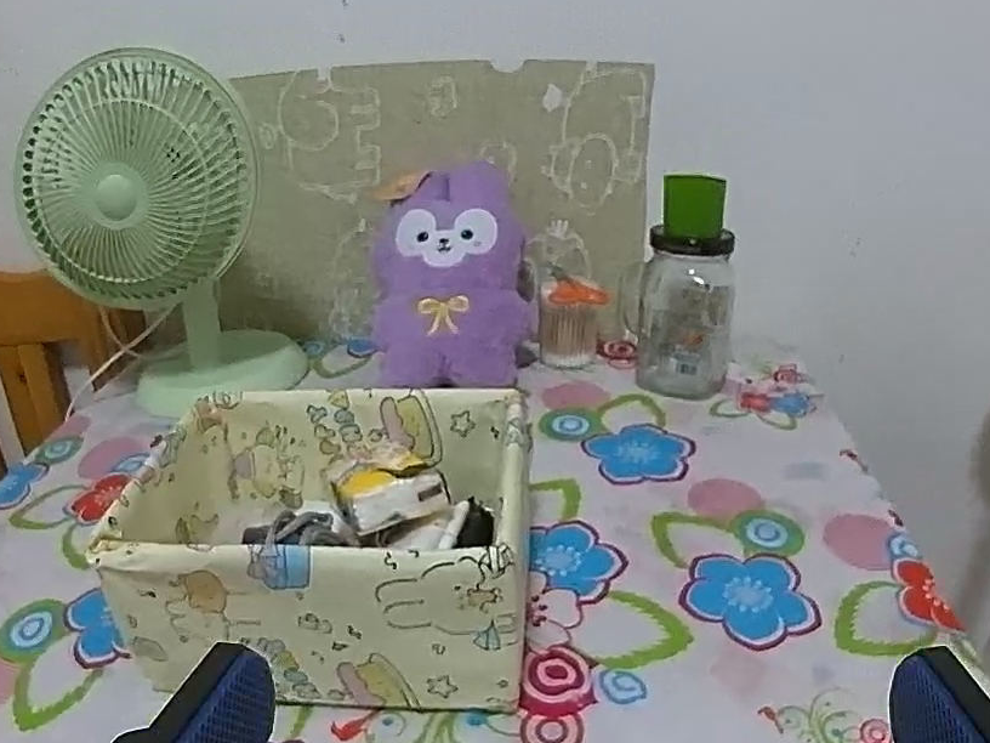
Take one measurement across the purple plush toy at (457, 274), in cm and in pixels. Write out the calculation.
Real size ≈ 13.5 cm
Opposite edges: (374, 276), (521, 274)
Size in pixels = √((521 − 374)² + (276 − 274)²) = 147 px
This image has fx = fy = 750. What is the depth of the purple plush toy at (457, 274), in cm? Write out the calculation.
Distance from the camera = focal length × real size / size in pixels = 750 × 13.5 / 147 = 68.9 cm
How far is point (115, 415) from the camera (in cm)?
60.9
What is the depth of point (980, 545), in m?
0.935
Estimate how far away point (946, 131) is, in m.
0.682
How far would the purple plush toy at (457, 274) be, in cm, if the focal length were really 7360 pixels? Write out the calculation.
Distance from the camera = focal length × real size / size in pixels = 7360 × 13.5 / 147 = 675.9 cm
